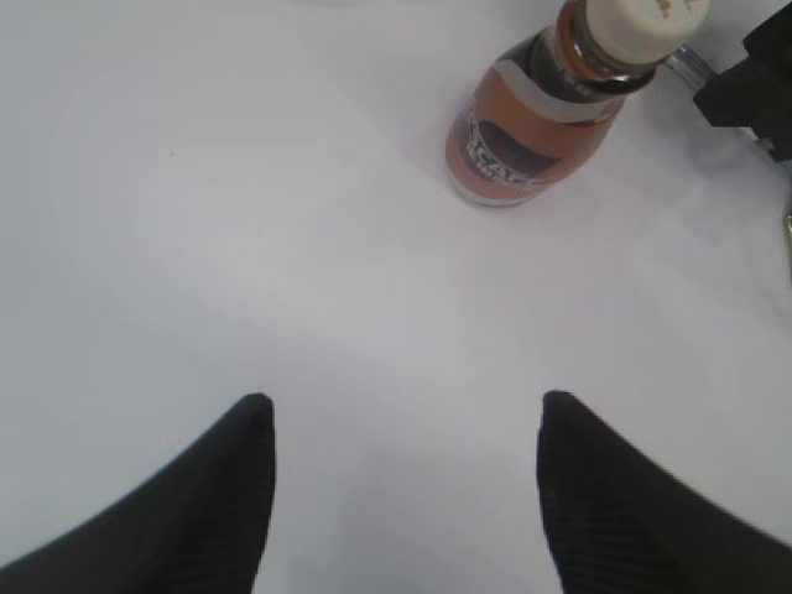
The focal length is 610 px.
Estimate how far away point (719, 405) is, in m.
0.327
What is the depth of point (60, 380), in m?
0.281
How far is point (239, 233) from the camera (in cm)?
30.0
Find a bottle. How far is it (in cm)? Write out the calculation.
Pixel: (542, 110)
Edge pixels: (521, 43), (613, 120)
Size in pixels = sqrt((613 - 521)^2 + (120 - 43)^2) = 120 px
True size: about 4.4 cm
Depth = focal length * true size / size in pixels = 610 * 4.4 / 120 = 22.4 cm
